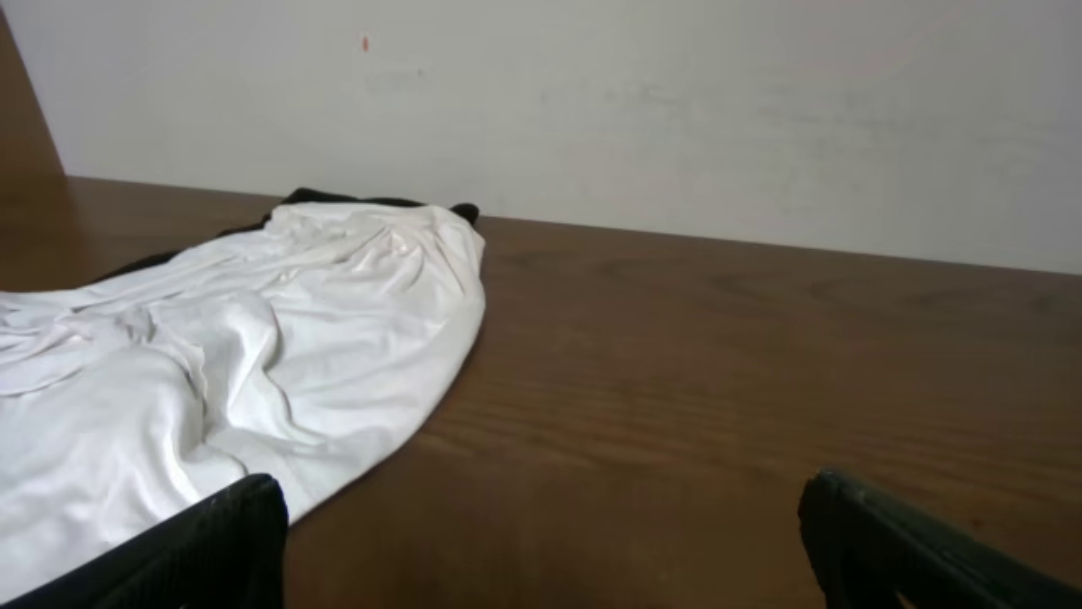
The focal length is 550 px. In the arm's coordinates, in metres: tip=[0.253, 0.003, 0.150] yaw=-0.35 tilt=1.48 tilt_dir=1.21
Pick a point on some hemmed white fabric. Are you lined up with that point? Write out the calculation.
Hemmed white fabric: at (261, 356)
Going straight down, the gripper lands: below the picture
Gap right in the picture ≈ -0.159 m
Gap up in the picture ≈ 0.204 m
Picture right, in the arm's axes = (cos(yaw), sin(yaw)) = (cos(-0.35), sin(-0.35)) = (0.939, -0.343)
Picture up, in the arm's axes = (-sin(yaw), cos(yaw)) = (0.343, 0.939)
Move = gap right × picture right + gap up × picture up = -0.159 × (0.939, -0.343) + 0.204 × (0.343, 0.939) = (-0.079, 0.246) m
Target = tip + move = (0.253, 0.003) + (-0.079, 0.246) = (0.174, 0.249) m
Length of the move = √((-0.079)² + 0.246²) = 0.258 m
Lined up (within 0.02 m)? 0.258 ≥ 0.02, so no
